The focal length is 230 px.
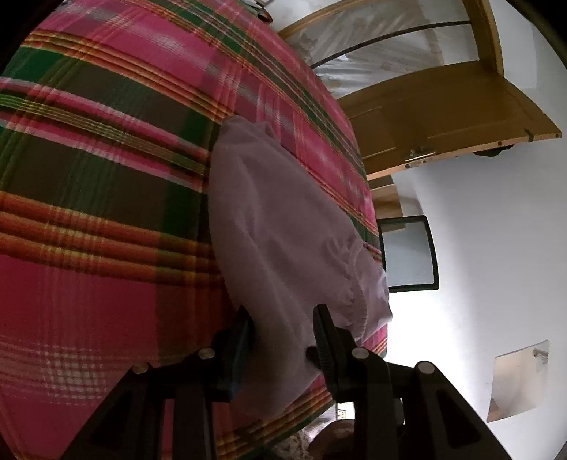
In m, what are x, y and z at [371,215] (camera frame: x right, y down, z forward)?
(0.227, -0.042, 0.551)

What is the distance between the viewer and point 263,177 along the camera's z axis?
0.583ft

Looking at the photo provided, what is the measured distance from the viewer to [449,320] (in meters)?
0.878

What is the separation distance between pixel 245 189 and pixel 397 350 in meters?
1.274

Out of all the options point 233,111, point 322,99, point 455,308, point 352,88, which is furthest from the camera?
point 352,88

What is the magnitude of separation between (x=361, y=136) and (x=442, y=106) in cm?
59.8

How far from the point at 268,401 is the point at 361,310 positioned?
0.535 ft

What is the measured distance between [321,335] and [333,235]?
0.494 ft

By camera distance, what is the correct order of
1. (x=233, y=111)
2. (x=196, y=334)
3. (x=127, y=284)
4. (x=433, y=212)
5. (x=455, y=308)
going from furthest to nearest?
(x=433, y=212) → (x=455, y=308) → (x=233, y=111) → (x=196, y=334) → (x=127, y=284)

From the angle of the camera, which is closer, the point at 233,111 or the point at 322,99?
the point at 233,111

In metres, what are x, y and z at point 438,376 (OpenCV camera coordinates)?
(0.059, 0.053, 0.056)

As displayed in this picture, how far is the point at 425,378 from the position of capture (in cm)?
5.6

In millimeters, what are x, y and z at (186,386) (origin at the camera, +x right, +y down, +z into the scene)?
(-33, 52, 57)

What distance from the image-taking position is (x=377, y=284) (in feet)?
1.330

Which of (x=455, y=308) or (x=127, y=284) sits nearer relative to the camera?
(x=127, y=284)

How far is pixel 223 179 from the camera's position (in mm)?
145

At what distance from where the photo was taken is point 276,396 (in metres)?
0.114

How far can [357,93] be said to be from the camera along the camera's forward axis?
5.097 ft

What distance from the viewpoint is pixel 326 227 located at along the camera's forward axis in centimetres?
22.8

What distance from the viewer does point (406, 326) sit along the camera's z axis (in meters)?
1.013

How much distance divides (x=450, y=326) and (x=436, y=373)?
1239mm

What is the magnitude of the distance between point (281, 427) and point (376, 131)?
1.443m

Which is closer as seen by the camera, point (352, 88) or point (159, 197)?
point (159, 197)
